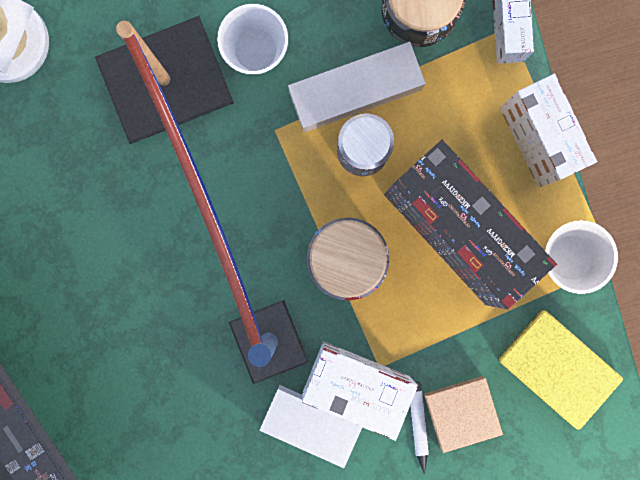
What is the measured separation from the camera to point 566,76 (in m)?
2.489

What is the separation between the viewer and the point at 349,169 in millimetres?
1811

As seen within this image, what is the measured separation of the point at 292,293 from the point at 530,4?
376 millimetres

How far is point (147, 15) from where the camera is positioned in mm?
1866

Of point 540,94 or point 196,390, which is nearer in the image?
point 540,94

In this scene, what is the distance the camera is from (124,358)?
6.103ft

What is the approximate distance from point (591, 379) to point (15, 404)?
0.575 meters

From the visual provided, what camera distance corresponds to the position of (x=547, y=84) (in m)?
1.696

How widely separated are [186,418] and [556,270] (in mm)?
405

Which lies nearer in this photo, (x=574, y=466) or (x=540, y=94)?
(x=540, y=94)

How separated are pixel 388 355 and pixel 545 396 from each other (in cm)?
16.4

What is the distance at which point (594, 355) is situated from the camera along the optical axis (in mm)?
1832

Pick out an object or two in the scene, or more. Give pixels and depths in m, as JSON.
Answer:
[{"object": "cup", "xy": [252, 39], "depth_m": 1.862}, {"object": "jar", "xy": [347, 259], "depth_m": 1.736}]

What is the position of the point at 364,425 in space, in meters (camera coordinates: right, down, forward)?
(0.041, 0.173, 1.705)

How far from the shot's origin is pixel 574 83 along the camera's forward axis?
2489 mm

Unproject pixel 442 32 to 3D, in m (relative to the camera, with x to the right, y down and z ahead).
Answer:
(0.119, -0.202, 1.777)

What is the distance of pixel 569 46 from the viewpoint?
249.0 centimetres
